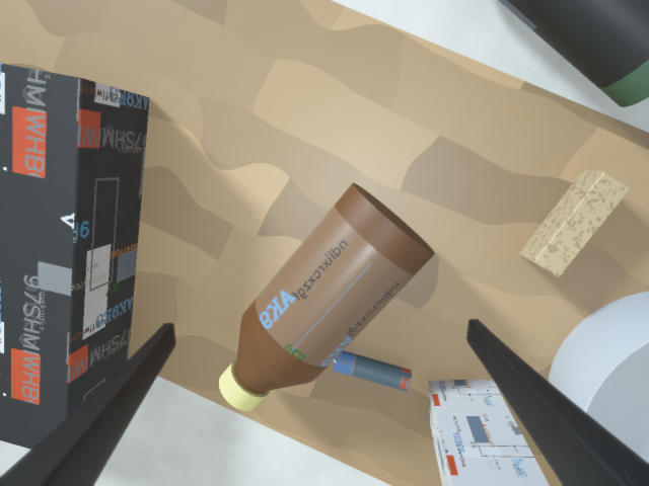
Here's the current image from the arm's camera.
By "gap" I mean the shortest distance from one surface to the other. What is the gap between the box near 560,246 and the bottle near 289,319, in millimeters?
55 mm

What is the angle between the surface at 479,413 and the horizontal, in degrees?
90 deg

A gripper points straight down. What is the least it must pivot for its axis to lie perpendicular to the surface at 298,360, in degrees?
20 deg

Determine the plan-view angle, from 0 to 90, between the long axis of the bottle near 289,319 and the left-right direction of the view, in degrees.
50 deg

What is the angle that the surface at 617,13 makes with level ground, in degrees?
22 deg

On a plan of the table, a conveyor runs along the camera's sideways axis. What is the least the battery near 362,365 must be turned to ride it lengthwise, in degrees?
14 deg

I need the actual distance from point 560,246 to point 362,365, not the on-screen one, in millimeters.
135 mm

